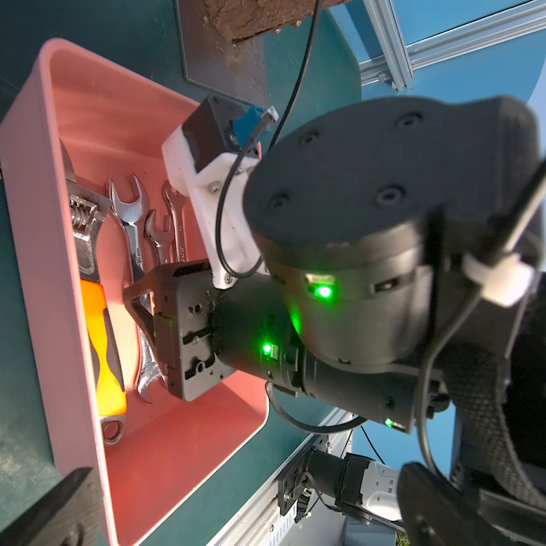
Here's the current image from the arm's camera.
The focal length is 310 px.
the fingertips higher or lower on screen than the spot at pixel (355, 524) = higher
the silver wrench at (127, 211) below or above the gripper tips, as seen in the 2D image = above
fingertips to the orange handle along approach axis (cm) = 11
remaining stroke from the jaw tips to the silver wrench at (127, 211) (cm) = 17
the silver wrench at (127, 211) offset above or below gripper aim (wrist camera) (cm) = 3 up
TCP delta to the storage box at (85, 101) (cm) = 9 left, 10 up, 12 forward
